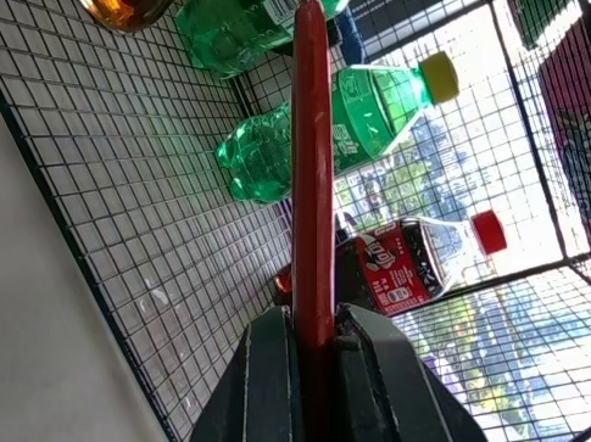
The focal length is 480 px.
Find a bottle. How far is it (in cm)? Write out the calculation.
Pixel: (396, 266)
Edge pixels: (402, 219), (432, 298)
Apparent span = √((432 − 402)² + (298 − 219)²) = 85 px
Real span ≈ 5.6 cm
Distance = focal length × real span ÷ apparent span = 480 × 5.6 ÷ 85 = 31.6 cm
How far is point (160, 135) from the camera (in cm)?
26.3
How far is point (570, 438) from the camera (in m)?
0.193
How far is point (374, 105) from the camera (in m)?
0.281
